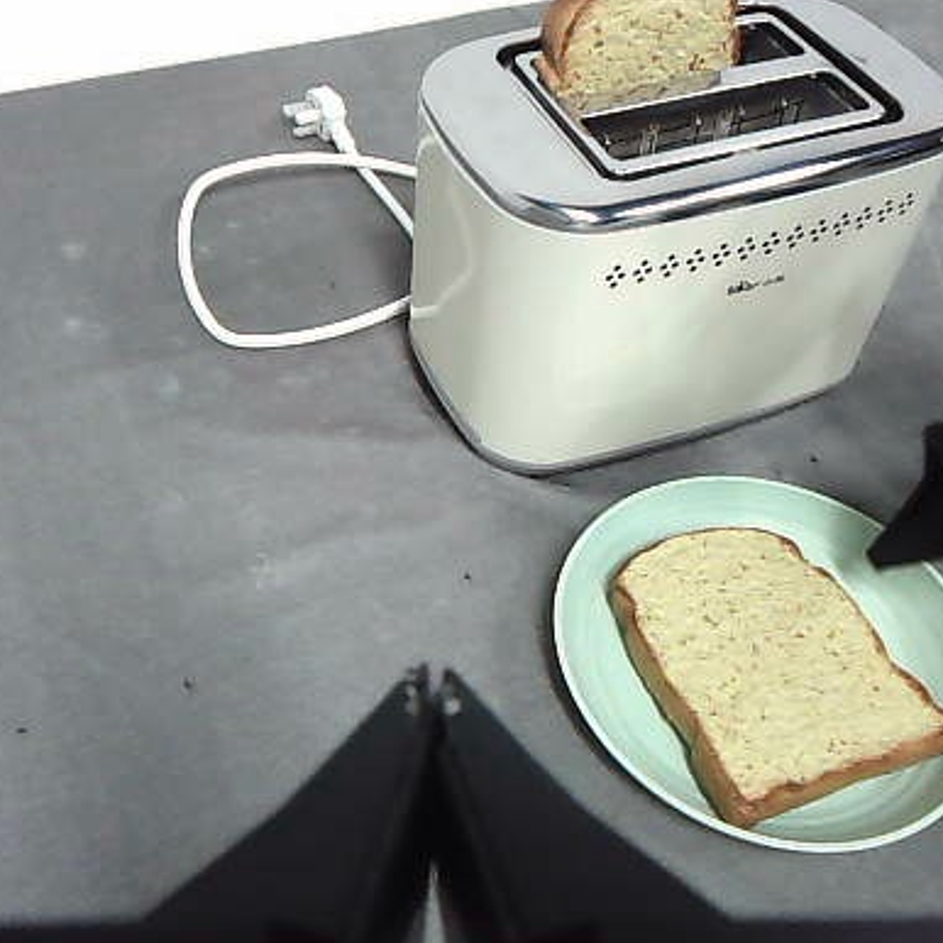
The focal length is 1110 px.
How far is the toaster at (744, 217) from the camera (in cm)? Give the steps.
True size ~ 25.6 cm
Edge pixels: (414, 269), (933, 188)
Size in the image = sqrt((933 - 414)**2 + (269 - 188)**2) = 525 px
Depth = focal length * true size / size in the image = 1110 * 25.6 / 525 = 54.1 cm
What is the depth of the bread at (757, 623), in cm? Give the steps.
True size ~ 14.1 cm
Edge pixels: (705, 530), (847, 783)
Size in the image = sqrt((847 - 705)**2 + (783 - 530)**2) = 290 px
Depth = focal length * true size / size in the image = 1110 * 14.1 / 290 = 54.0 cm
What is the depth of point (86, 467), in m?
0.595
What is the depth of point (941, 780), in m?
0.480
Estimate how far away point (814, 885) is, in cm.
46.6
